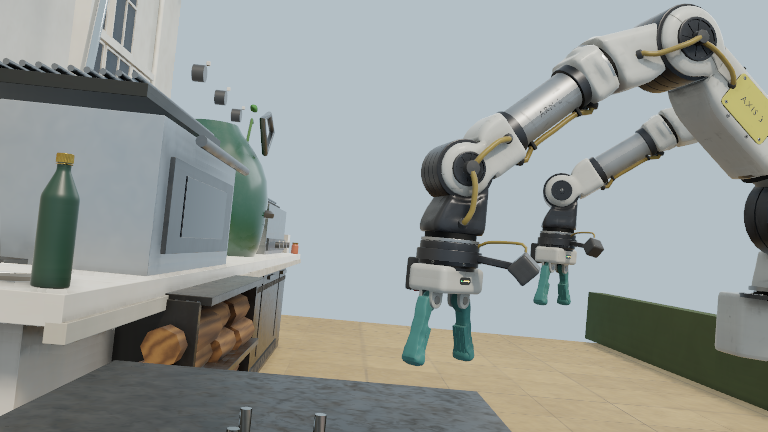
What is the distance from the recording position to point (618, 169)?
1196mm

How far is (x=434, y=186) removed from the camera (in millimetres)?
715

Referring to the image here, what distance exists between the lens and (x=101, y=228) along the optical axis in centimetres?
181.9

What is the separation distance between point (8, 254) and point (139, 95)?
55.4 cm

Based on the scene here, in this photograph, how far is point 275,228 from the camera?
5.802 m

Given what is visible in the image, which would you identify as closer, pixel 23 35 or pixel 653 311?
pixel 23 35

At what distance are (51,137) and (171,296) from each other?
53.6 centimetres

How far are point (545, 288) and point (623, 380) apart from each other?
5.940 metres

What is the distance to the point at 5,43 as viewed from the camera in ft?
8.956

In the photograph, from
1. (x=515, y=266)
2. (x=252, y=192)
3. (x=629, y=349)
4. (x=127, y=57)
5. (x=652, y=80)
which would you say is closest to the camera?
(x=515, y=266)

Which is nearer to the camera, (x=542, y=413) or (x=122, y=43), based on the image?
(x=542, y=413)

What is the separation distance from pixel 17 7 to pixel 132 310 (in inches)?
74.31

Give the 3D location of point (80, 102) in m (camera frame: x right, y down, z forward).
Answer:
(-0.950, -0.355, 2.113)

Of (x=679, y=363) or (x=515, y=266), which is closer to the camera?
(x=515, y=266)

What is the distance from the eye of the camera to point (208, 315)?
2.177 m

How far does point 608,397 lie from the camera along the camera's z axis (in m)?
5.617

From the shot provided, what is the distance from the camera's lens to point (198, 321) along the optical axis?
1865mm

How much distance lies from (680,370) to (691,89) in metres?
7.225

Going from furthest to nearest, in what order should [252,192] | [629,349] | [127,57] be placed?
[629,349] → [127,57] → [252,192]

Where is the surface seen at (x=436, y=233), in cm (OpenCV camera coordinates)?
(5.5, 1.8, 70.2)

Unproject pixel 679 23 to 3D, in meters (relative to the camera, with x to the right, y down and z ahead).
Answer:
(0.333, -0.217, 0.761)

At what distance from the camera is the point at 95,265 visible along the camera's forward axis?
1.814 metres

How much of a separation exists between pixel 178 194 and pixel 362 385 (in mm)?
855
